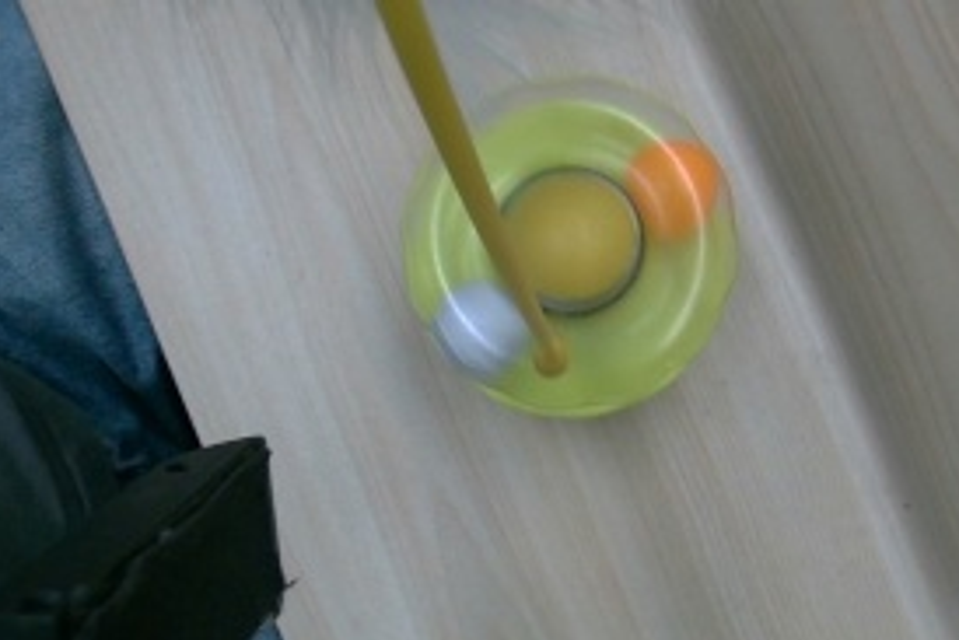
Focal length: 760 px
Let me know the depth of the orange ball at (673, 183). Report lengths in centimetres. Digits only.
17.9
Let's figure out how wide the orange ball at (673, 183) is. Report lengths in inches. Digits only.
0.8
